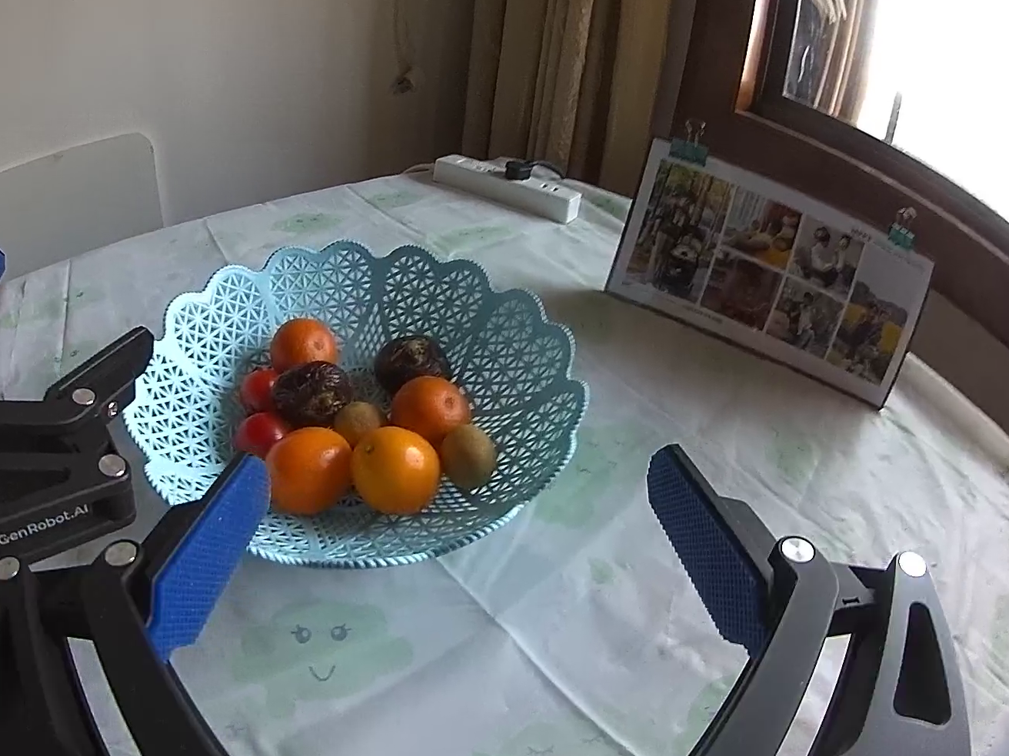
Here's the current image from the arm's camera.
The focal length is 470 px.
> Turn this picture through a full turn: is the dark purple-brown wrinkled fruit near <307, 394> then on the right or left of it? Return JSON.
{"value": "left"}
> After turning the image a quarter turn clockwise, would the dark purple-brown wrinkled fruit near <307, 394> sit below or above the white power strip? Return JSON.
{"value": "above"}
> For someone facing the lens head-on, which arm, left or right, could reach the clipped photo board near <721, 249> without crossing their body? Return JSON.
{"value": "left"}
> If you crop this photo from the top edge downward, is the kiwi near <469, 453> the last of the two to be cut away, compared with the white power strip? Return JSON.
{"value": "yes"}
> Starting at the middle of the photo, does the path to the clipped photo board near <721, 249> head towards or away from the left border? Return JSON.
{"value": "away from"}
